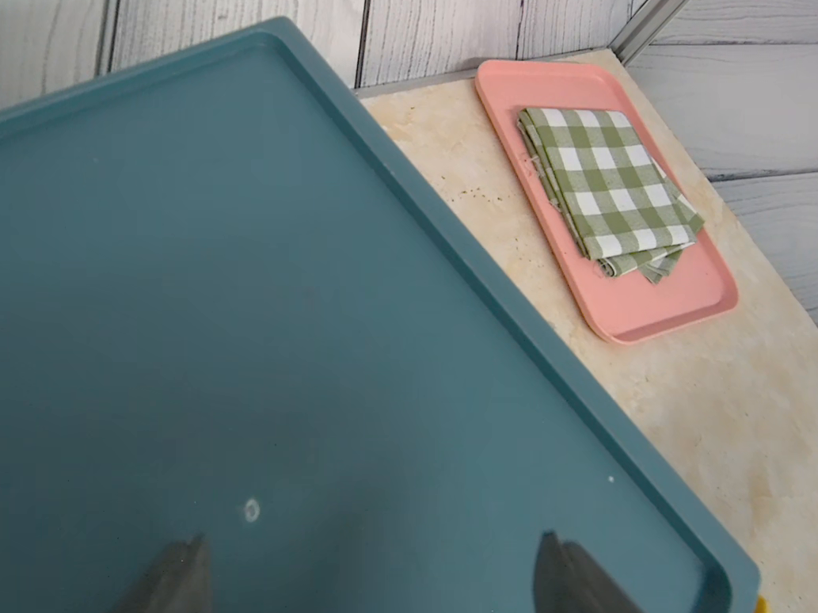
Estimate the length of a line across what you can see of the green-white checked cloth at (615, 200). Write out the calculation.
Actual size ≈ 19.6 cm
Opposite edges: (548, 109), (669, 272)
Size in the image = sqrt((669 - 548)^2 + (272 - 109)^2) = 203 px
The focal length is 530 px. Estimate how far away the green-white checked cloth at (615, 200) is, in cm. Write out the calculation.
Distance = focal length * actual size / size in the image = 530 * 19.6 / 203 = 51.2 cm
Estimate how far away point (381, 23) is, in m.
0.459
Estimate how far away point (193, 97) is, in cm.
15.7
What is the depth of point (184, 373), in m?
0.113
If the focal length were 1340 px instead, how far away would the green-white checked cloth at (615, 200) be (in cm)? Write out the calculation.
Distance = focal length * actual size / size in the image = 1340 * 19.6 / 203 = 129.4 cm
